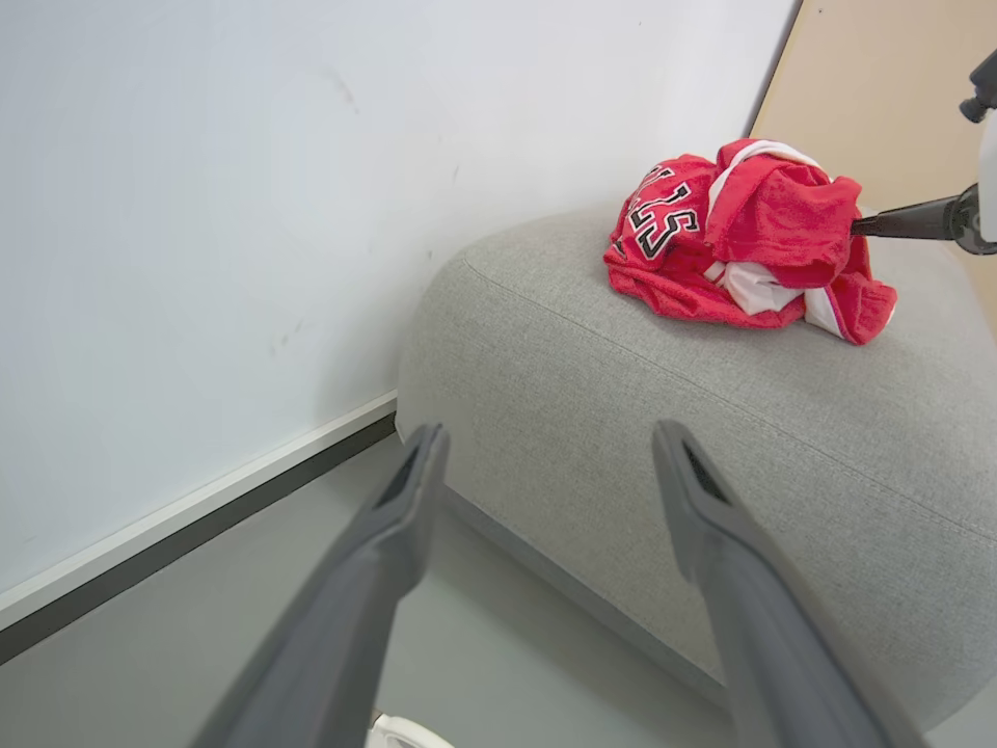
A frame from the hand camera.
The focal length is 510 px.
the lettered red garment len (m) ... 0.20
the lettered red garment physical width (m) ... 0.14
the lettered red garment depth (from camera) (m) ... 0.38
